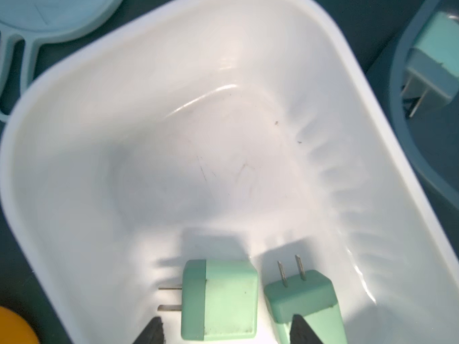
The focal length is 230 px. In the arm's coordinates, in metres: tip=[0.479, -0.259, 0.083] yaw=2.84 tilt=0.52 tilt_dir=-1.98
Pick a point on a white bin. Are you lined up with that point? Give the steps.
White bin: pixel (205, 138)
Going straight down, the gripper lands at: (223, 283)
Offset right in the picture ~ -0.011 m
Offset up in the picture ~ 0.086 m
Picture right, in the arm's axes = (cos(yaw), sin(yaw)) = (cos(2.84), sin(2.84)) = (-0.955, 0.297)
Picture up, in the arm's axes = (-sin(yaw), cos(yaw)) = (-0.297, -0.955)
Move = offset right * picture right + offset up * picture up = -0.011 * (-0.955, 0.297) + 0.086 * (-0.297, -0.955) = (-0.015, -0.085) m
Target = tip + move = (0.479, -0.259) + (-0.015, -0.085) = (0.464, -0.344) m
Distance to move = sqrt((-0.015)**2 + (-0.085)**2) = 0.086 m
Lined up (within 0.02 m)? 0.086 >= 0.02, so no
